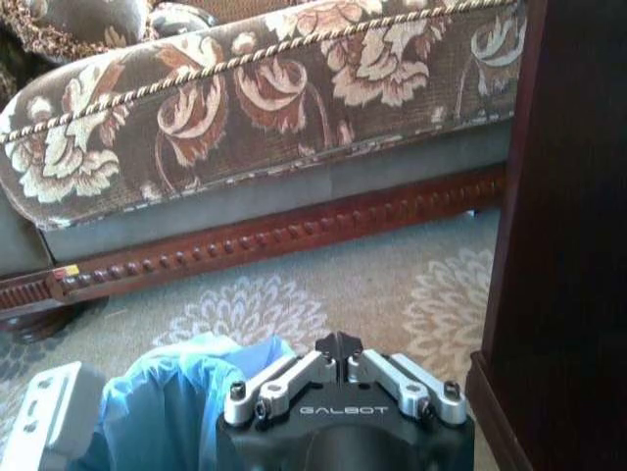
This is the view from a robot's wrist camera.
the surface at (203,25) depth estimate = 110 cm
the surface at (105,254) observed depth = 76 cm
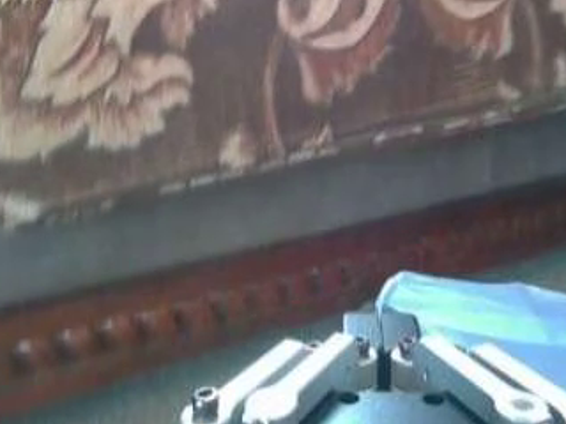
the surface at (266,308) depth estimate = 70 cm
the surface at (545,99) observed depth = 65 cm
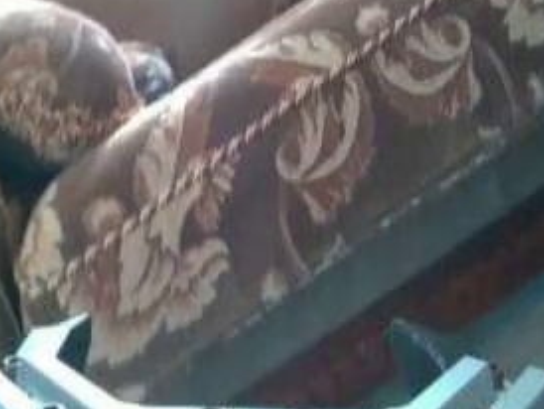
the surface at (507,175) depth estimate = 97 cm
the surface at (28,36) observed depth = 88 cm
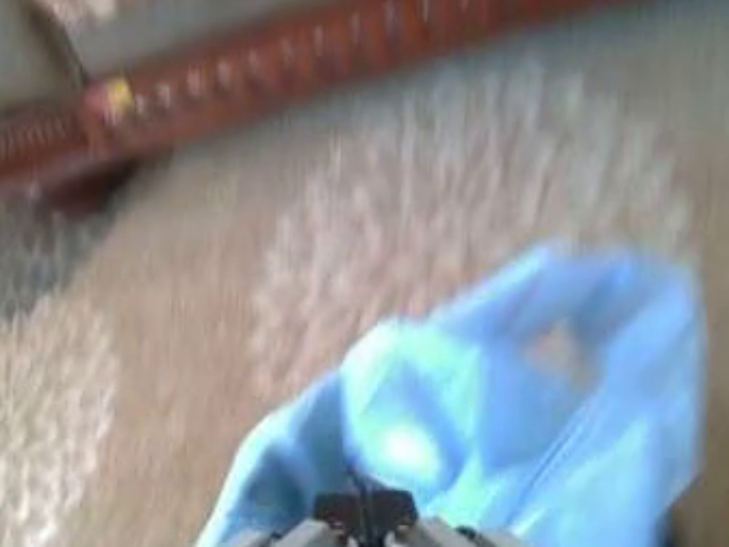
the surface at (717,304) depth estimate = 62 cm
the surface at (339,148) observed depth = 88 cm
